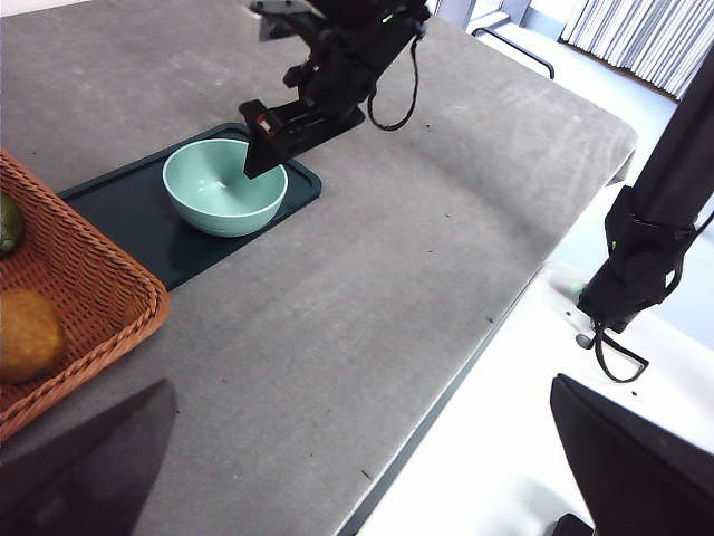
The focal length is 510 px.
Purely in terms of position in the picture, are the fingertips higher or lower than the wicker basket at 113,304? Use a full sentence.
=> The fingertips are lower in the picture.
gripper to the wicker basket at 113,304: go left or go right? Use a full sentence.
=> In the photo, the wicker basket at 113,304 is found to the left of the gripper.
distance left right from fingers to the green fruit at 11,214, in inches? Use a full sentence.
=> Laterally, the green fruit at 11,214 lies away from the gripper tips by 12 inches to the left.
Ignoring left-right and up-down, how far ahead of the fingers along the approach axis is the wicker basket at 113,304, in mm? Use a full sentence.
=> Counting only the direction the gripper points, the wicker basket at 113,304 is ahead of the jaw tips by 280 millimeters.
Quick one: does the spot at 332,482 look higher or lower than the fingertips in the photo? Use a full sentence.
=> In the photo, the spot at 332,482 appears lower than the fingertips.
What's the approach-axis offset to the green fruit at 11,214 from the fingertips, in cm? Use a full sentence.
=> In the gripper's forward direction, the gap from the tips to the green fruit at 11,214 measures 31 centimeters.
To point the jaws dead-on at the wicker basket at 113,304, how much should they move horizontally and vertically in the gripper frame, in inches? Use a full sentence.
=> To center the wicker basket at 113,304 on the tool axis, the gripper moves 8 inches to the left and 4 inches down.
